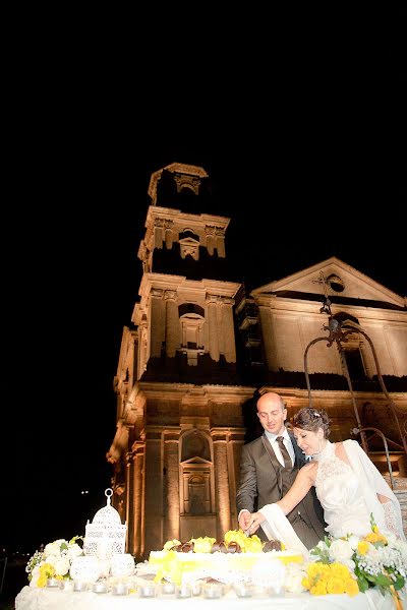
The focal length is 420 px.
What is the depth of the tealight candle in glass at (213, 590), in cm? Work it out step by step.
Opposite edges: (203, 590), (223, 590)
True size: about 12.6 cm
Size in pixels = 223 - 203 = 20 px
Distance = focal length * true size / size in pixels = 420 * 12.6 / 20 = 264.6 cm
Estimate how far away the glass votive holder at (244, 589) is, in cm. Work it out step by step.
Opposite edges: (233, 589), (252, 589)
True size: about 12.5 cm
Size in pixels = 252 - 233 = 19 px
Distance = focal length * true size / size in pixels = 420 * 12.5 / 19 = 276.3 cm
